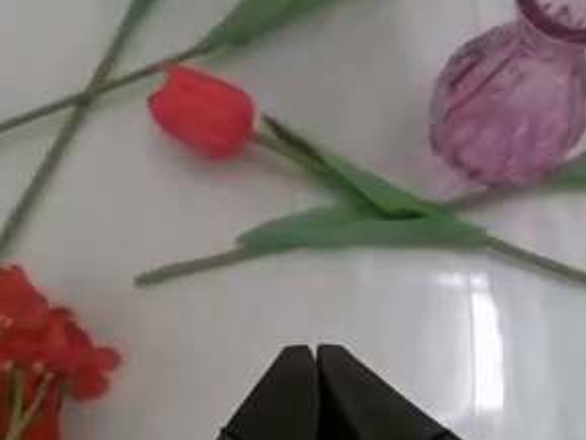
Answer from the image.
How much distance separates the camera from the surface at x=406, y=199? Use a full sentence.
The distance from the camera to the surface at x=406, y=199 comes out to 11.1 inches.

Find the depth of the surface at x=357, y=258. Use a full sentence.
From where the picture was taken, the surface at x=357, y=258 is about 11.4 inches away.

I want to know how far the surface at x=234, y=325 is from the camera. Use a full sentence.
Relative to the camera, the surface at x=234, y=325 sits at a depth of 11.1 inches.

For this image, determine the depth of the surface at x=189, y=240. Use a full sentence.
Looking through the camera, the surface at x=189, y=240 is about 11.6 inches away.

Depth of the surface at x=426, y=396 from the viewer? Use a full sentence.
In this image, the depth of the surface at x=426, y=396 is roughly 10.6 inches.

What is the Euclidean distance between the surface at x=514, y=315 and the surface at x=260, y=132? Use a full sentence.
The distance separating the surface at x=514, y=315 and the surface at x=260, y=132 is roughly 5.4 inches.

In this picture, how far from the camera is the surface at x=514, y=315? Use a full sentence.
The distance from the camera to the surface at x=514, y=315 is 11.0 inches.

Under 20 inches from the camera, the surface at x=260, y=132?
yes

